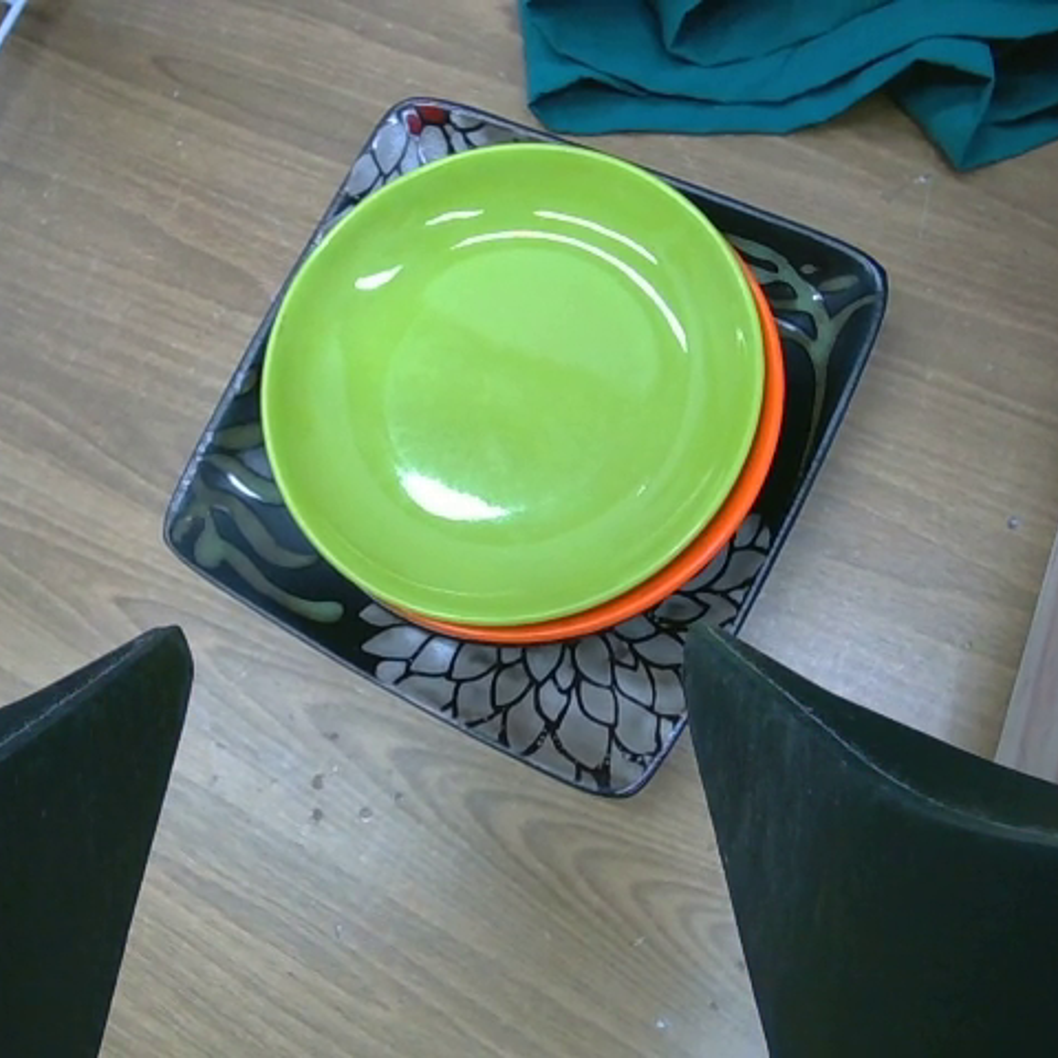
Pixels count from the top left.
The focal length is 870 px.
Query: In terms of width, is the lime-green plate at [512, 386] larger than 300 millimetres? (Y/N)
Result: N.
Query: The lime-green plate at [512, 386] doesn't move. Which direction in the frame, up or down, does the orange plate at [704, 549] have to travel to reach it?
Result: Up.
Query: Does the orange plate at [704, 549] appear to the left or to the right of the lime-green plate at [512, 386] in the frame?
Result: Right.
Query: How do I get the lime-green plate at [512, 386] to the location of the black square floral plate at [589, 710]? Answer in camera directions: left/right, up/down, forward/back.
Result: 25 millimetres to the right, then 101 millimetres down, then 5 millimetres forward.
